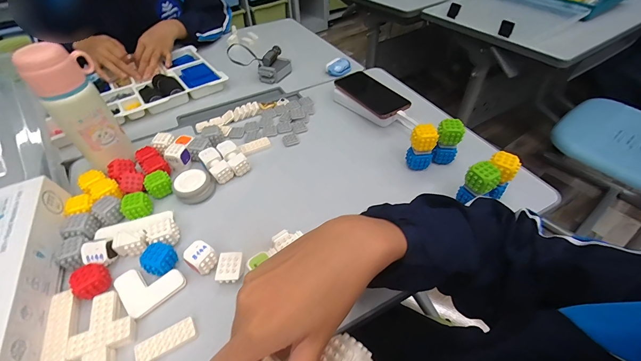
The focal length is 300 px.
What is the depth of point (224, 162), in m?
0.499
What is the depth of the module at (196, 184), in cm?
48.2
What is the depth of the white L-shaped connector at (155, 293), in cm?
38.1
